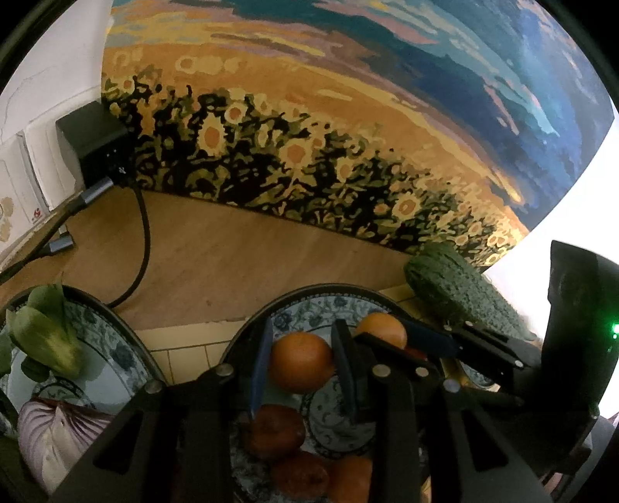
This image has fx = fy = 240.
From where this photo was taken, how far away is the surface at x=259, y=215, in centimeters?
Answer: 20.7 centimeters.
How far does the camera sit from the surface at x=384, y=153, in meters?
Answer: 0.157 meters.
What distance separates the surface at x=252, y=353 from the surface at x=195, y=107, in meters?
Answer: 0.155 meters.
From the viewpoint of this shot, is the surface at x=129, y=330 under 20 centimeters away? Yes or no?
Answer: Yes.
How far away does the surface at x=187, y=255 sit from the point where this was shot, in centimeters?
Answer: 16.3 centimeters.
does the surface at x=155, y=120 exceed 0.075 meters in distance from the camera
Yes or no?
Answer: Yes.
